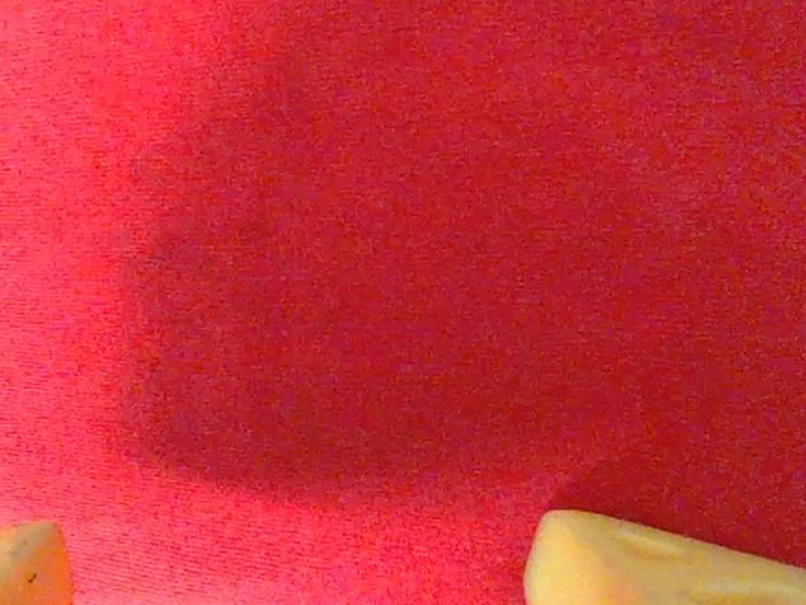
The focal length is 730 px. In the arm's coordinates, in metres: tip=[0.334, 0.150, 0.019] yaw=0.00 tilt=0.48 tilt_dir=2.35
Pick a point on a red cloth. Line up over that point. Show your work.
Red cloth: pixel (300, 209)
Where the gripper would land: (326, 527)
Gap right in the picture ≈ -0.003 m
Gap up in the picture ≈ 0.044 m
Picture right, in the arm's axes = (cos(yaw), sin(yaw)) = (cos(0.00), sin(0.00)) = (1.000, 0.000)
Picture up, in the arm's axes = (-sin(yaw), cos(yaw)) = (0.000, 1.000)
Move = gap right × picture right + gap up × picture up = -0.003 × (1.000, 0.000) + 0.044 × (0.000, 1.000) = (-0.003, 0.044) m
Target = tip + move = (0.334, 0.150) + (-0.003, 0.044) = (0.331, 0.194) m
Length of the move = √((-0.003)² + 0.044²) = 0.044 m
Lined up to begin with (within 0.02 m)? 0.044 ≥ 0.02, so no
